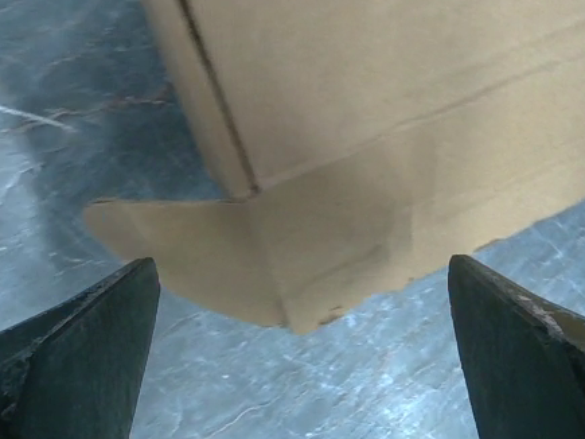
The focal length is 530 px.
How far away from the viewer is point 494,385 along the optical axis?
11.2 centimetres

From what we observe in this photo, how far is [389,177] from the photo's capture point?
0.458ft

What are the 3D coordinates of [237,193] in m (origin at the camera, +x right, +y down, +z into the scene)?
(-0.013, -0.006, 0.128)

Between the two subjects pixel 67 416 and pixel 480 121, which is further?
pixel 480 121

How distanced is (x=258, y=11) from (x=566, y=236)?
19.7cm

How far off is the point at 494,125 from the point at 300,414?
0.145 metres

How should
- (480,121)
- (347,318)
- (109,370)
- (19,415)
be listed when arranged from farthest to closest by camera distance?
(347,318) → (480,121) → (109,370) → (19,415)

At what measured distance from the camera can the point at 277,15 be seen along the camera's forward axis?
11.5 cm

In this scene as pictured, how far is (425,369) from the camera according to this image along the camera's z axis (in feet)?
0.788

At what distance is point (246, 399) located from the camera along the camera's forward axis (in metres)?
0.216

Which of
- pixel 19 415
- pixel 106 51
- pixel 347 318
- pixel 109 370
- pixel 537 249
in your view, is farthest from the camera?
pixel 537 249

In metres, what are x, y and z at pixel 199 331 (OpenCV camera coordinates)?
(-0.035, 0.042, 0.201)

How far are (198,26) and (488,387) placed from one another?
0.101m

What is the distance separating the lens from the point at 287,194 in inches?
5.14

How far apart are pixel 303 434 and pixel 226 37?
0.580ft

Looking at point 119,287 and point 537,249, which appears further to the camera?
point 537,249

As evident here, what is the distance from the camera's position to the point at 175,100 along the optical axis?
0.574 feet

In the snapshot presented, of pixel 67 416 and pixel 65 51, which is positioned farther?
pixel 65 51

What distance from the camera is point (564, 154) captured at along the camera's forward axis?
6.40 inches

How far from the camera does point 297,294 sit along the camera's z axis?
14.7 cm

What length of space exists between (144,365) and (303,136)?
72 millimetres

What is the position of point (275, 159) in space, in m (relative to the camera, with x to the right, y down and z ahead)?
(-0.004, -0.014, 0.126)
